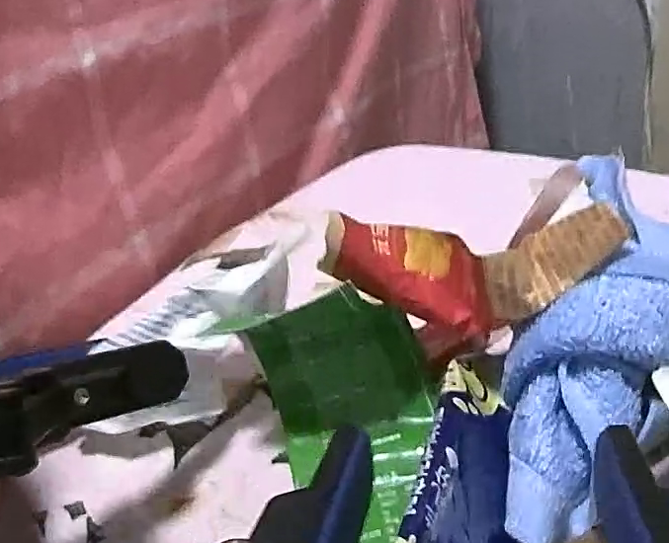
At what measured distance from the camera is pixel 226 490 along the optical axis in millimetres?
190

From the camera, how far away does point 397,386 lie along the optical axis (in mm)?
193

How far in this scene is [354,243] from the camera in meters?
0.161

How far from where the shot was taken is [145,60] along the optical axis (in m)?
0.326

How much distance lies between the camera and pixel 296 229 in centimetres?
34.0

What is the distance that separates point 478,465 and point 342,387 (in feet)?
0.218

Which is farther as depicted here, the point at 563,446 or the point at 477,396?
the point at 477,396

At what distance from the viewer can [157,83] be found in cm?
33.7

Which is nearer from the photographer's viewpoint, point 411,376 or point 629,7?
point 411,376

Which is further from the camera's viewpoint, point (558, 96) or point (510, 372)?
point (558, 96)

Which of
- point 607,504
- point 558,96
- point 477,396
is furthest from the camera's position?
point 558,96

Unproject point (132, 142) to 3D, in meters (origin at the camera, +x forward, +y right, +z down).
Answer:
(0.330, -0.118, -0.072)

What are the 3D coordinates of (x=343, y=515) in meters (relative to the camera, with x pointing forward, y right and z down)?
(0.094, 0.000, 0.040)

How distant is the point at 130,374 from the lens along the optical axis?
0.166 metres

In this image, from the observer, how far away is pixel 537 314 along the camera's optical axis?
16.1 cm

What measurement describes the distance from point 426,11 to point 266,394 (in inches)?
18.47

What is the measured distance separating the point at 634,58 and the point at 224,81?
532 millimetres

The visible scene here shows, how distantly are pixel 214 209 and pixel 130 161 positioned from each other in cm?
7.2

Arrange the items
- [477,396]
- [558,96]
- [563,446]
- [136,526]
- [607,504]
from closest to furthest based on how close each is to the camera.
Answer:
[607,504]
[563,446]
[477,396]
[136,526]
[558,96]

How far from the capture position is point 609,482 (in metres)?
0.096

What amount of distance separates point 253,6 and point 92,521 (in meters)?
0.329

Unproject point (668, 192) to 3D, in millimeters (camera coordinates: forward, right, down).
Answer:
(295, 181, -45)

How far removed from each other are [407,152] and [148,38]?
18.9 centimetres
